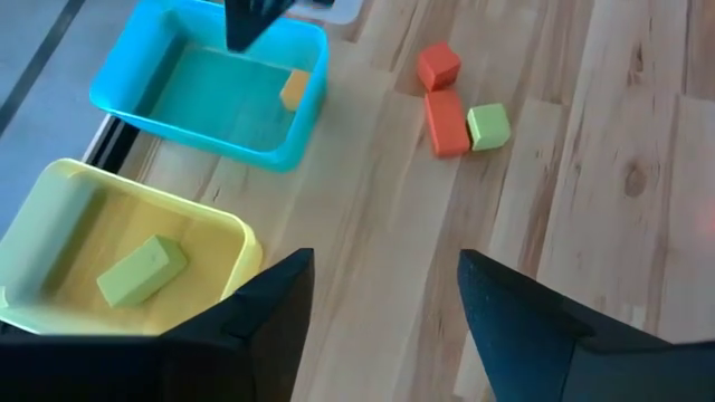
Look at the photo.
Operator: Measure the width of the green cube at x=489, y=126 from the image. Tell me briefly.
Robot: About 3.4 cm across.
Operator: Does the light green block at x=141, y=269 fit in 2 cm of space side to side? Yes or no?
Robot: no
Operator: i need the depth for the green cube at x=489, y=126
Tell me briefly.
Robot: Close to 31.3 cm.
